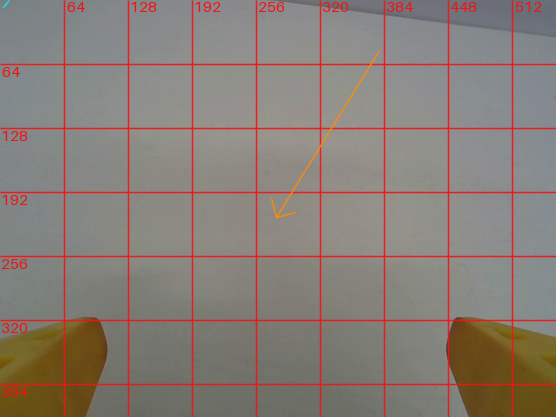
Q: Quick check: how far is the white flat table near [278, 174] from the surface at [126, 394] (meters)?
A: 0.132 m.
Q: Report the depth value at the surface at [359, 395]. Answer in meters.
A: 0.134 m.
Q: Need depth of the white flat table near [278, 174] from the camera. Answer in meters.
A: 0.204 m.
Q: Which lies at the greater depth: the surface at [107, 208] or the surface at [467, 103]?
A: The surface at [467, 103].
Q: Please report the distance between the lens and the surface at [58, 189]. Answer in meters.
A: 0.185 m.
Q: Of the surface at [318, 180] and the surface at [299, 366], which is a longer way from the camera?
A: The surface at [318, 180].
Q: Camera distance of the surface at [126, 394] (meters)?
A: 0.128 m.
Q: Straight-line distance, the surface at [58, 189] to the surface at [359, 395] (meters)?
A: 0.181 m.
